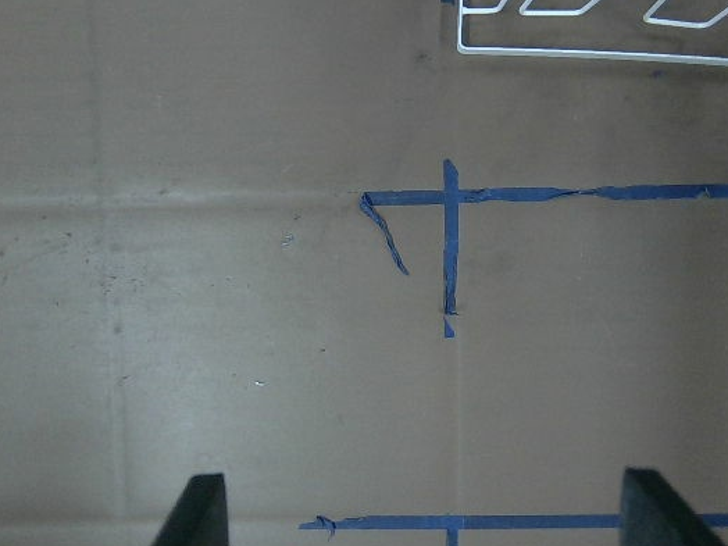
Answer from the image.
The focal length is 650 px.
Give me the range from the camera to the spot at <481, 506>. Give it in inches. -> Approximately 18.9 inches.
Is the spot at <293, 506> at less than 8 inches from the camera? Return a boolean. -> False
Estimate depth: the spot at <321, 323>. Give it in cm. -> It's about 47.1 centimetres away.
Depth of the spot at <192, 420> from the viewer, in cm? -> Its depth is about 48.3 centimetres.
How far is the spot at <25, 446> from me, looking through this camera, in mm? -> It's roughly 490 millimetres from the lens.
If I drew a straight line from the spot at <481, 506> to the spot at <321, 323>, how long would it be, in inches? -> The distance is about 7.1 inches.
